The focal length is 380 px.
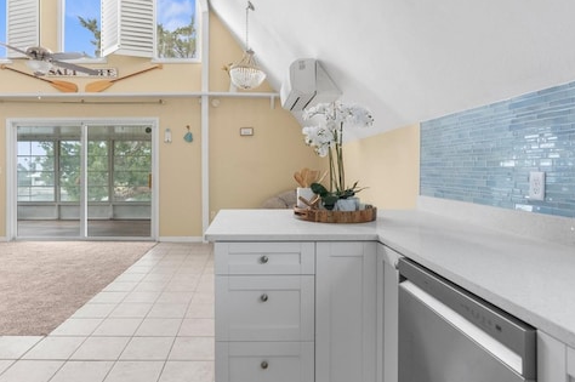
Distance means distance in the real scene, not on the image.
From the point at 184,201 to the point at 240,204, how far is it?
0.86 meters

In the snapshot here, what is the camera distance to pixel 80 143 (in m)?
5.58

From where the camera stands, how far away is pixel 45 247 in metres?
5.01

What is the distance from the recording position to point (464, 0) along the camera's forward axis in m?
1.53

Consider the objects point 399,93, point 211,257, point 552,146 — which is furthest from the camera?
point 211,257

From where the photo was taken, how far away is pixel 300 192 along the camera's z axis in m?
2.20

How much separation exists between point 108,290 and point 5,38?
4.65 meters

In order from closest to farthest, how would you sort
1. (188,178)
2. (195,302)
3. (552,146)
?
(552,146) < (195,302) < (188,178)

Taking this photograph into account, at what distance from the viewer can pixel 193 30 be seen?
5.69m

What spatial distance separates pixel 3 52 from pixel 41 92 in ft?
3.06

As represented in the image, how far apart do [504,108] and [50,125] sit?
6.03 metres

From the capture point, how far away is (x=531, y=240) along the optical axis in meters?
1.59

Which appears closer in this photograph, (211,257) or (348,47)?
(348,47)

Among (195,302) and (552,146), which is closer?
(552,146)

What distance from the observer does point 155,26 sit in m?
5.46

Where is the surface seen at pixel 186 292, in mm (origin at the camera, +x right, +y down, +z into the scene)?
(-949, 941, 3464)

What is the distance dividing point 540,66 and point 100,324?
303cm

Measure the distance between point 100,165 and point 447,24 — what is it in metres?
5.39

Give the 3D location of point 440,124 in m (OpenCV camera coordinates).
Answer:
(0.92, -0.41, 2.37)

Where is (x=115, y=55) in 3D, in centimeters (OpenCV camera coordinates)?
(-263, -208, 544)

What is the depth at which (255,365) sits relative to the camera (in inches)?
66.9

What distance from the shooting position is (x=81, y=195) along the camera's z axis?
5.55 metres
